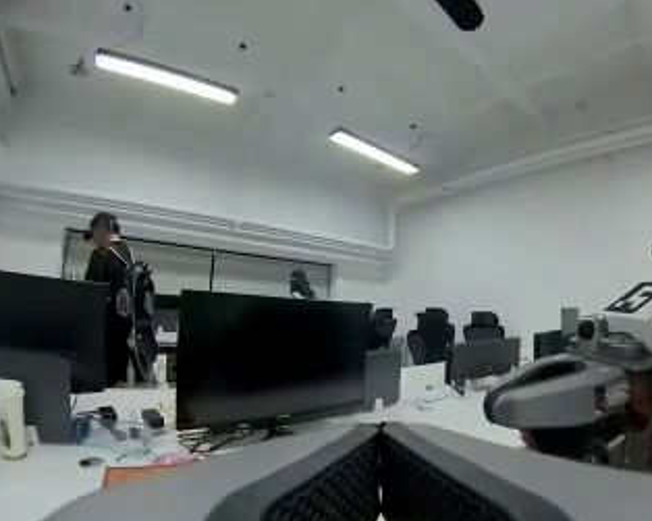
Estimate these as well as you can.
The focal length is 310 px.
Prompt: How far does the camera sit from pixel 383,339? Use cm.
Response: about 408.5 centimeters

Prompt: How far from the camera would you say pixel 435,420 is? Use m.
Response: about 1.115 meters

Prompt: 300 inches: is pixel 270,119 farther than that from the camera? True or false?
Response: false

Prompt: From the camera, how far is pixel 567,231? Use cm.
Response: about 267.0 centimeters

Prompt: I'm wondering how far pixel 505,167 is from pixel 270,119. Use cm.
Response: about 286.6 centimeters

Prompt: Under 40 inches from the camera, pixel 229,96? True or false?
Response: false

